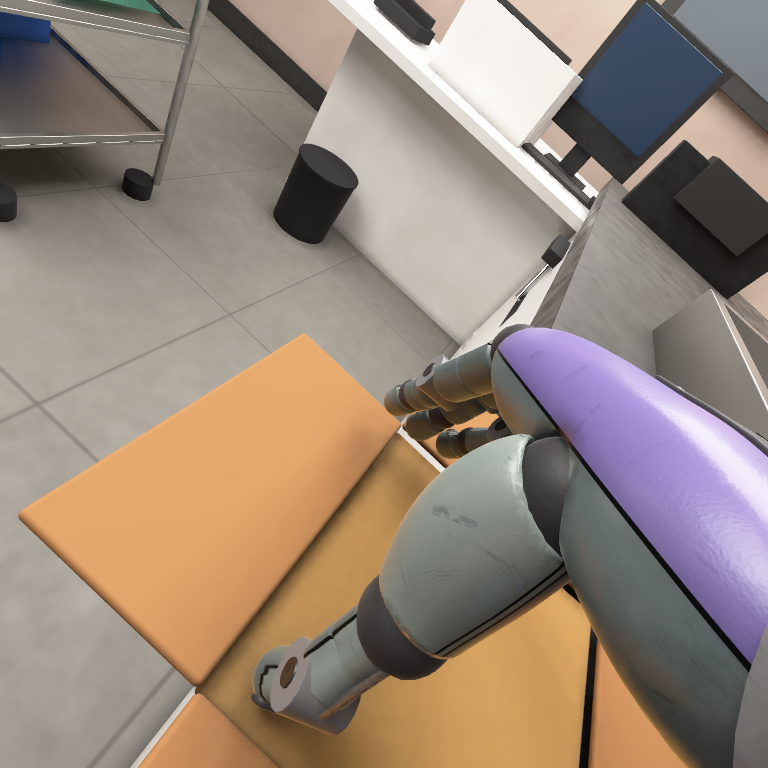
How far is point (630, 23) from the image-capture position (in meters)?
1.60

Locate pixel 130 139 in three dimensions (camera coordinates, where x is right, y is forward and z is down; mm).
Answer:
(-749, 1338, -723)

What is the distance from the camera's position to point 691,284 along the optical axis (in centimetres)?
121.1

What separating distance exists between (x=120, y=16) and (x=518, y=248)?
144.0cm

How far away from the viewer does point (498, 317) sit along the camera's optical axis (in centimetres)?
164.2

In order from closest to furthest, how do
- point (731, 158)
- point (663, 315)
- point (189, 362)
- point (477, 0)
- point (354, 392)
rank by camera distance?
point (354, 392) → point (663, 315) → point (189, 362) → point (477, 0) → point (731, 158)

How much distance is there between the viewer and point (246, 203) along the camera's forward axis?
6.175 ft

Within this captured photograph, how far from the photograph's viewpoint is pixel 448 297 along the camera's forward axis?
2.07 metres

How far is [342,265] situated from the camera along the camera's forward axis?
2.00 metres

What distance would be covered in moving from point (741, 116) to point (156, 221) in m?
2.60

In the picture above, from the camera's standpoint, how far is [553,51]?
5.005 feet

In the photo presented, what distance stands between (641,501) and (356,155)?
7.073 ft

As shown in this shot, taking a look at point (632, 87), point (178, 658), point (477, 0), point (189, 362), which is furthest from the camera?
point (632, 87)

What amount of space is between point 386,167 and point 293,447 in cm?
198.4

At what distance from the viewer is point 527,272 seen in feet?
6.14

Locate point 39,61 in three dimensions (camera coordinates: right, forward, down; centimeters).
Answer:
(-101.5, 133.3, -95.0)

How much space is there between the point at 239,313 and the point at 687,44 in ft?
5.87

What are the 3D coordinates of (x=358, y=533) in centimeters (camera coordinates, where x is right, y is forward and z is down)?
(-1.1, 18.7, 6.2)

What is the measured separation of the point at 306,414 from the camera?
0.20 meters

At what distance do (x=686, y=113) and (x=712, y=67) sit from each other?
14.1 cm

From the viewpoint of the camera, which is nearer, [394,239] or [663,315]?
[663,315]

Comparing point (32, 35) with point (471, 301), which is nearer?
point (32, 35)
